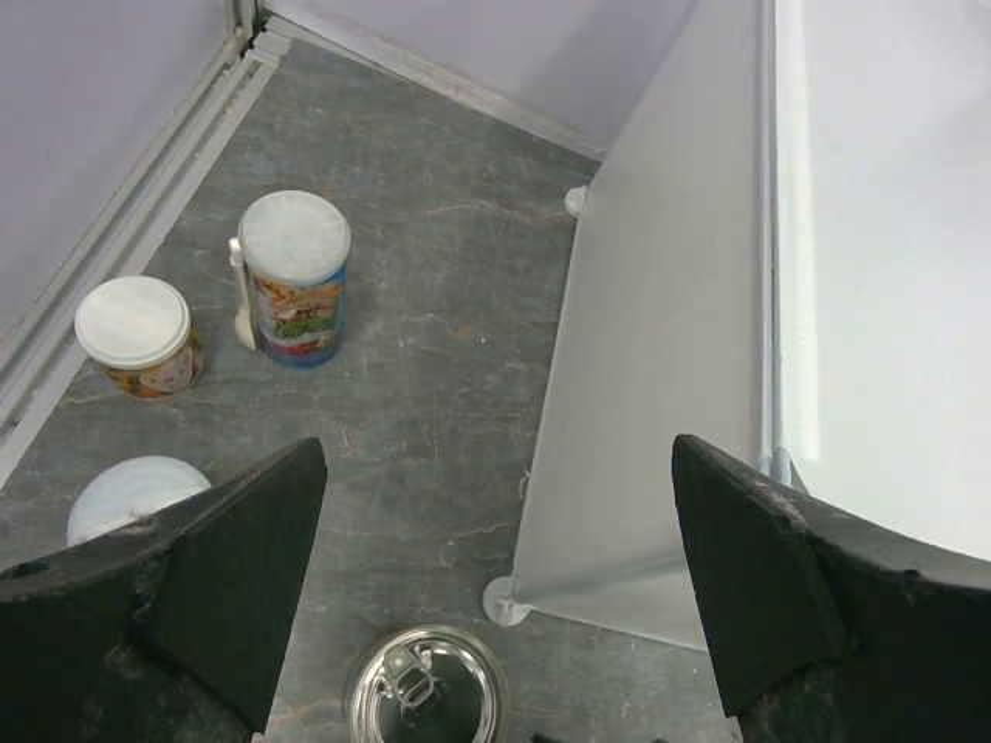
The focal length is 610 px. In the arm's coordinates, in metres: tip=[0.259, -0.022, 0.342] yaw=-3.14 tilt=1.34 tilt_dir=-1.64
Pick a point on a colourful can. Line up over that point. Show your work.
Colourful can: pixel (294, 236)
Where the gripper would land: (371, 588)
Gap right in the picture ≈ -0.077 m
Gap up in the picture ≈ 0.189 m
Picture right, in the arm's axes = (cos(yaw), sin(yaw)) = (cos(-3.14), sin(-3.14)) = (-1.000, -0.002)
Picture up, in the arm's axes = (-sin(yaw), cos(yaw)) = (0.002, -1.000)
Move = gap right * picture right + gap up * picture up = -0.077 * (-1.000, -0.002) + 0.189 * (0.002, -1.000) = (0.077, -0.189) m
Goal = tip + move = (0.259, -0.022) + (0.077, -0.189) = (0.336, -0.211) m
Distance to move = sqrt(0.077^2 + (-0.189)^2) = 0.204 m
Lined up before moving (within 0.02 m)? 0.204 >= 0.02, so no
